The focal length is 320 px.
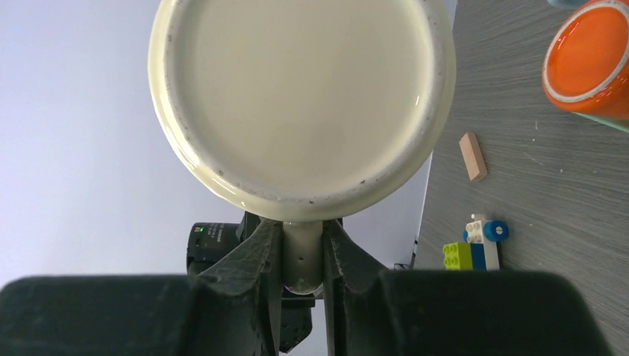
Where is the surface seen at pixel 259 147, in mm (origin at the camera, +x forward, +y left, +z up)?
(103, 18, 10)

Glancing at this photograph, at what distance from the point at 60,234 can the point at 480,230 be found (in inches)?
30.48

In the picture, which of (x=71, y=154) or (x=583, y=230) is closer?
(x=583, y=230)

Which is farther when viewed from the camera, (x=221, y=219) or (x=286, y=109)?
(x=221, y=219)

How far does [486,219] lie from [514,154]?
0.10 meters

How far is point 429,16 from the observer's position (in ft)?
0.32

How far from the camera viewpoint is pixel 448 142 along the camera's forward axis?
0.58 metres

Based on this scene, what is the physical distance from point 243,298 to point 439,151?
1.992 feet

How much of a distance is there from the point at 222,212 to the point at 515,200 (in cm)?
52.8

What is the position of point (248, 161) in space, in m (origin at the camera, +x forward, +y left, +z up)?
(0.103, 0.021, 0.005)

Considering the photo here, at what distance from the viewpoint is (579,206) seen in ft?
1.07

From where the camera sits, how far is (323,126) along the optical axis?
103 millimetres

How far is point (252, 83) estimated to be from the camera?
10.1 cm

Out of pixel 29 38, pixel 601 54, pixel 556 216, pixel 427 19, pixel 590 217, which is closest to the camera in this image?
pixel 427 19

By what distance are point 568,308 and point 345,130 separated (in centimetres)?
7.8

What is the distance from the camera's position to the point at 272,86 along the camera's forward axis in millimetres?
101

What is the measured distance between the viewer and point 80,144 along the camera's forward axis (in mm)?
625

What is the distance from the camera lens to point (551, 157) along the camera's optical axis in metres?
0.36

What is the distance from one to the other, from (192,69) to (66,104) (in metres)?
0.68

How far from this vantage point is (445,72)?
10.2 cm

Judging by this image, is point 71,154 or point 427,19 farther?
point 71,154

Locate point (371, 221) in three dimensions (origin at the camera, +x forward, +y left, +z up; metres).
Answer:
(0.741, -0.130, -0.099)

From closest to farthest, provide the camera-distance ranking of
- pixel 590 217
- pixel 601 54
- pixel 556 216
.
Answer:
pixel 601 54 → pixel 590 217 → pixel 556 216
